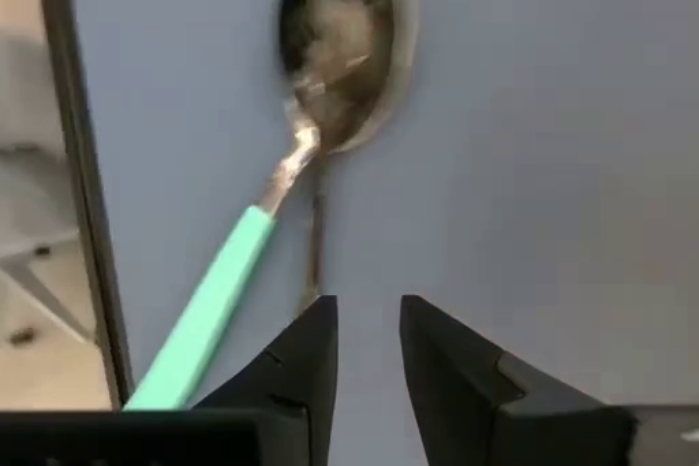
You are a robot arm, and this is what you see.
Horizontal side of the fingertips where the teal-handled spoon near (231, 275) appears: left
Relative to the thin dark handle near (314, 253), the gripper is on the right.
